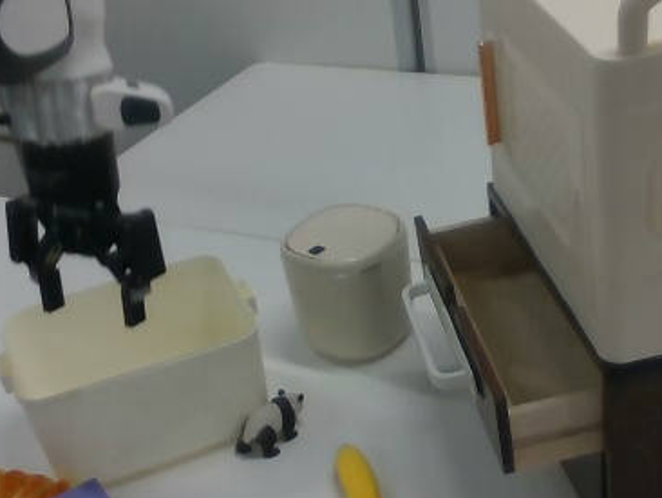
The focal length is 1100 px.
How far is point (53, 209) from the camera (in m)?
0.943
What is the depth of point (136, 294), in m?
0.943
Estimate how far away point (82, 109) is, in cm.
87.6
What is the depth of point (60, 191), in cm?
90.0
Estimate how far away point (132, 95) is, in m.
0.894
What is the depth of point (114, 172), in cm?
92.7
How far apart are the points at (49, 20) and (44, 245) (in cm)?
22.2
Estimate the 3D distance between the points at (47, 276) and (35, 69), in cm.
22.6
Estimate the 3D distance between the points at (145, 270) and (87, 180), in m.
0.088
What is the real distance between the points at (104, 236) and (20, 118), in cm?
11.7
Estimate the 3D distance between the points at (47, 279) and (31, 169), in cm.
12.1
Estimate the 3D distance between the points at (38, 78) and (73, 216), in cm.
12.2
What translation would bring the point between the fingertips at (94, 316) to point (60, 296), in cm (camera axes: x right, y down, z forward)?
-3.7, -1.8, 2.0
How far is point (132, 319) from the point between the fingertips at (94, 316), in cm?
5.0
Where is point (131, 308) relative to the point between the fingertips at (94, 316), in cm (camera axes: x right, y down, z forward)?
4.0, -0.6, -3.4
